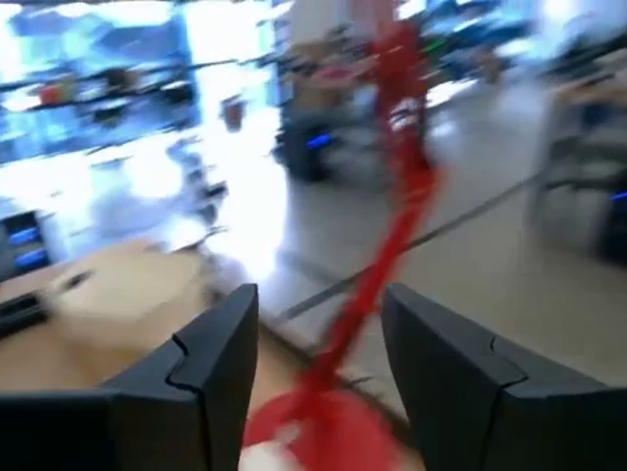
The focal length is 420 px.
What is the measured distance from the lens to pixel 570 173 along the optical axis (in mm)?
2684

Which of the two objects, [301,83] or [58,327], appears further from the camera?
[301,83]

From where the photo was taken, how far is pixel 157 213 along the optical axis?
124.34 inches

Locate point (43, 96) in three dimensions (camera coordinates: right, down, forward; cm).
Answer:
(-235.0, -121.1, 352.2)

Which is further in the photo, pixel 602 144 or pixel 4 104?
pixel 4 104

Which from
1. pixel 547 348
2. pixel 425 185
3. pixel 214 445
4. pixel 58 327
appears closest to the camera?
pixel 214 445

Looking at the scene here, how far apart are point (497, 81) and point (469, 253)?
3.371m

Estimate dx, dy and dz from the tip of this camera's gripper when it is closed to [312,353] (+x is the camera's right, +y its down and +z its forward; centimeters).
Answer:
(-0.6, 12.6, 40.8)

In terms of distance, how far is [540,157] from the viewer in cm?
381.6

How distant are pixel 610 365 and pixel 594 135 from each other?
149.3 cm

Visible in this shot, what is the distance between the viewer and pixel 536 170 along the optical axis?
3536mm

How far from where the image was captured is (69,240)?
280.8cm

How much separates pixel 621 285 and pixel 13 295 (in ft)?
8.002

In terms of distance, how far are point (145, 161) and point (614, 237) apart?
3862 mm

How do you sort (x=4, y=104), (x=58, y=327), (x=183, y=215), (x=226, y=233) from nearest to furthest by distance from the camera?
(x=58, y=327) → (x=226, y=233) → (x=183, y=215) → (x=4, y=104)

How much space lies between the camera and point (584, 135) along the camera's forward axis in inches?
101.33

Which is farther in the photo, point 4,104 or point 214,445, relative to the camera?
point 4,104

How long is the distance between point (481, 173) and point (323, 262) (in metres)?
1.855

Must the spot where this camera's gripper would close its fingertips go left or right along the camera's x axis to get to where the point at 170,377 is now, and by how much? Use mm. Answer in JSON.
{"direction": "left", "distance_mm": 25}

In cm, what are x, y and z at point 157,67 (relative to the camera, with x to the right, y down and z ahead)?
(-152.0, -163.0, 400.9)

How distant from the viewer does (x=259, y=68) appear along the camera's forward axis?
455.0 cm

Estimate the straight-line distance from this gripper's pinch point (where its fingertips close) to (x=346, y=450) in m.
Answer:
0.328

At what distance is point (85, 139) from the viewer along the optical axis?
3815 mm

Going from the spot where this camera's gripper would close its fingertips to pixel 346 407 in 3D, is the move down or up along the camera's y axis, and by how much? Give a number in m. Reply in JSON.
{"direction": "down", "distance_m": 0.155}

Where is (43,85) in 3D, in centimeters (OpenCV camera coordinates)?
(-234.2, -129.7, 350.8)

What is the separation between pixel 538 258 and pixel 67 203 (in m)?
3.512

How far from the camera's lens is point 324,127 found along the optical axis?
11.638 feet
